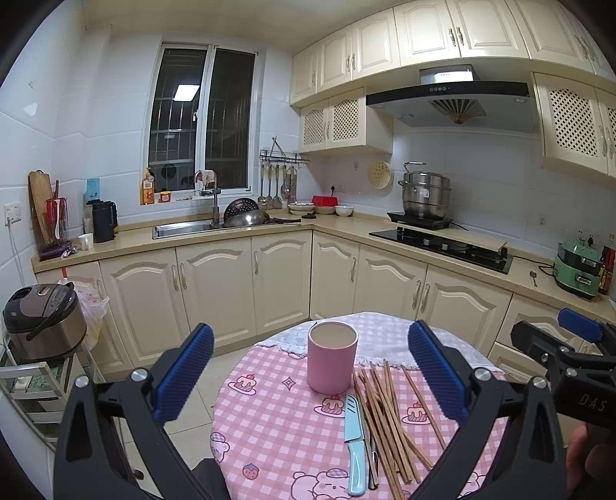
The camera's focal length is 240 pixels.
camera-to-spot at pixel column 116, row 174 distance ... 1.12 meters
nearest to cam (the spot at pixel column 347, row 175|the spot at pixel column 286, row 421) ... The spot at pixel column 286, row 421
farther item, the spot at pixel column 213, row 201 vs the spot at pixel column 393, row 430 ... The spot at pixel column 213, row 201
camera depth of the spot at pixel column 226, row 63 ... 1.39 meters
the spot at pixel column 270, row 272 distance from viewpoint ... 1.44 meters
